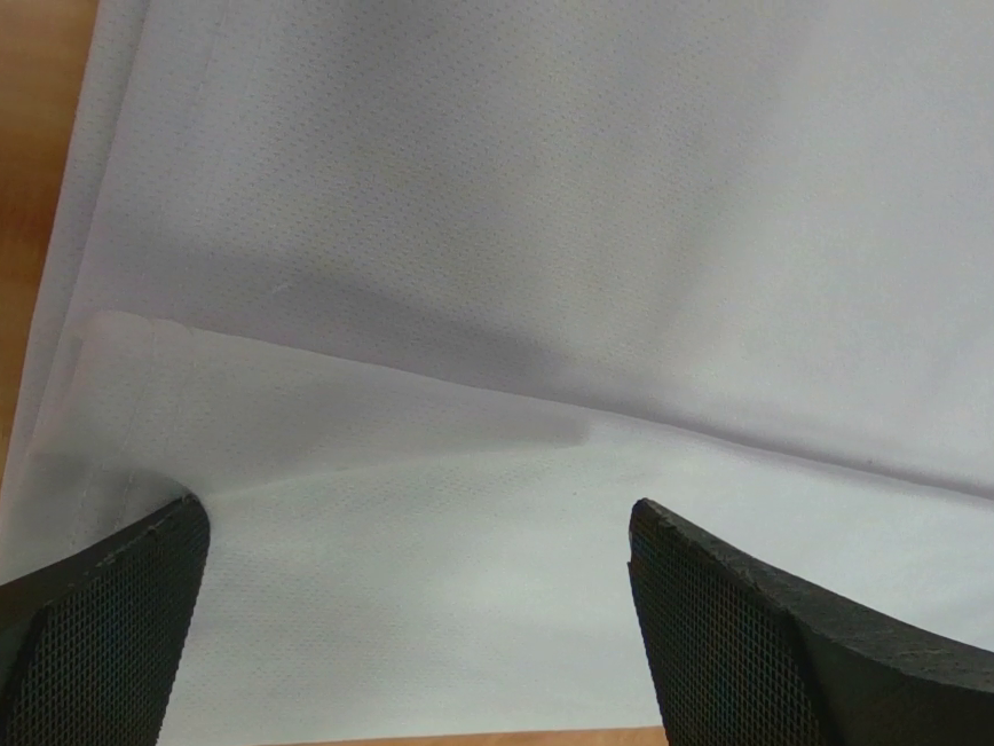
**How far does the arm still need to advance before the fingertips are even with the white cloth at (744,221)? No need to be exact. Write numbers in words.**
Two inches.

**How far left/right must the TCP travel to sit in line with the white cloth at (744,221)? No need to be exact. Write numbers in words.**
Right by three inches.

